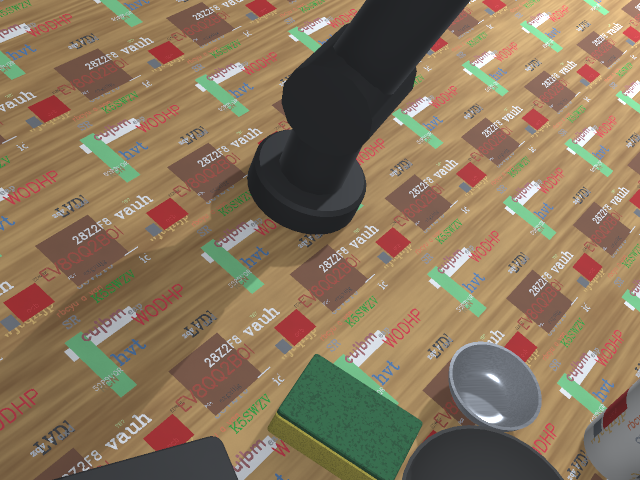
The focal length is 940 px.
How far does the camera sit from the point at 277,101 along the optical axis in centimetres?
101.8

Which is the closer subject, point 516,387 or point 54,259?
point 54,259

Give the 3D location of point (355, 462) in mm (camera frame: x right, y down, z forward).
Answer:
(28, 173, 728)

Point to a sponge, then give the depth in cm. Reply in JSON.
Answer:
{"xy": [344, 424], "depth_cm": 74.5}

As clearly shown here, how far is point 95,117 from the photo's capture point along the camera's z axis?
36.08 inches

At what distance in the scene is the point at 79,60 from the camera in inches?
37.77

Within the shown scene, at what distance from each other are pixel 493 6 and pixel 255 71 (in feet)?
1.373

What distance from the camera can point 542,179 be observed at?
108.1cm

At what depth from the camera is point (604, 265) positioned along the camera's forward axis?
3.349 feet

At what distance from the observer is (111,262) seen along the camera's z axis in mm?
814

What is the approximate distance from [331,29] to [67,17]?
31.4 centimetres

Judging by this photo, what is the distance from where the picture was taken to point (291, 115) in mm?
827

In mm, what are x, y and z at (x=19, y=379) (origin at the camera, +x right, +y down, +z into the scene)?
(-230, 107, 719)

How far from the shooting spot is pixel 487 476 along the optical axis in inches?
30.91

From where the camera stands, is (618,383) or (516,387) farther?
(618,383)

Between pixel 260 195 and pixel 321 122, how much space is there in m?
0.117

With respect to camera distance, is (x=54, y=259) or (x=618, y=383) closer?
(x=54, y=259)

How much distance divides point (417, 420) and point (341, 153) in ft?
0.783
